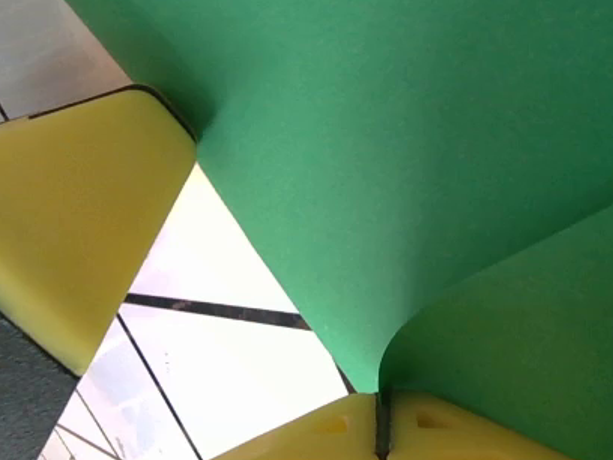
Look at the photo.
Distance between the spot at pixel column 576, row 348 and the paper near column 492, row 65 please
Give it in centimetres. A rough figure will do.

Approx. 4 cm

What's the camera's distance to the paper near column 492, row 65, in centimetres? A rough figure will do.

Approx. 6 cm

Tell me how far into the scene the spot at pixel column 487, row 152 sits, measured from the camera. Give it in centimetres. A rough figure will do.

Approx. 7 cm

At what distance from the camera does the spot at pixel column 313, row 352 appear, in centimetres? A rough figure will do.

Approx. 12 cm

